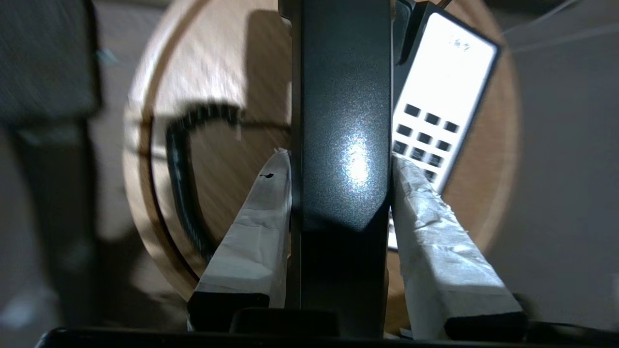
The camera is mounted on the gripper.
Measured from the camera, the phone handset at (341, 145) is 92 millimeters away.
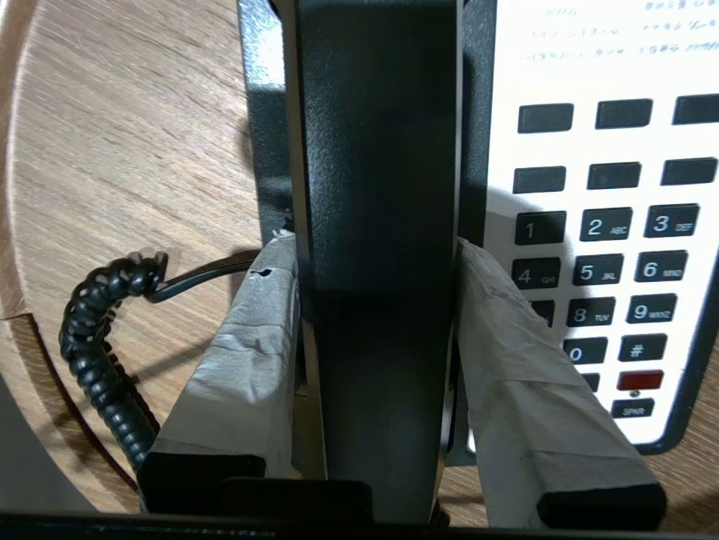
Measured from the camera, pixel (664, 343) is 173 millimeters away.
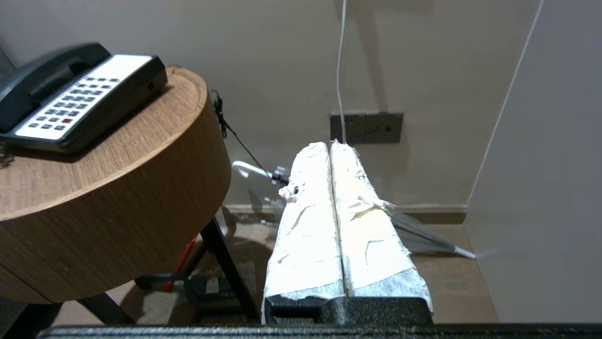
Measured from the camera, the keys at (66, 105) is 404 millimeters away.
